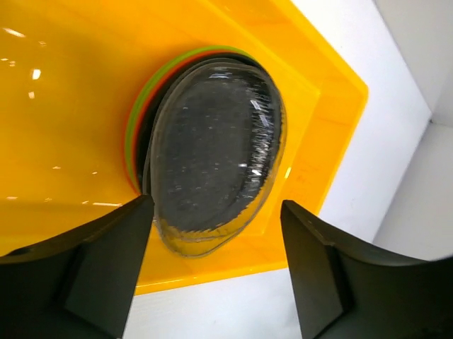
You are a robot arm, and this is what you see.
1. Tell me the along-axis distance from the gripper's tips to the translucent grey plate at pixel column 212, row 156.
3 in.
2. Check whether the end effector's approach axis comes within 0.7 in of the translucent grey plate at pixel column 212, row 156. (Y/N)
N.
